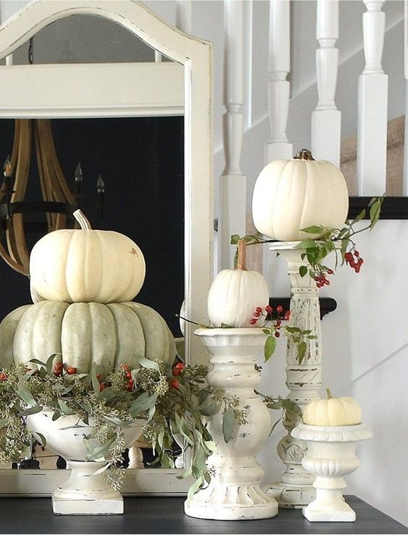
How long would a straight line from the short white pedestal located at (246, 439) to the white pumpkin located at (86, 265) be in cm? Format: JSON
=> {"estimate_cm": 39}
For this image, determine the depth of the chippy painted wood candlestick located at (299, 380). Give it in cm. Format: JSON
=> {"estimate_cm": 214}
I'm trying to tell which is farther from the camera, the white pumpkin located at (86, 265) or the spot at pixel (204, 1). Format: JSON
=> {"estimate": "spot at pixel (204, 1)"}
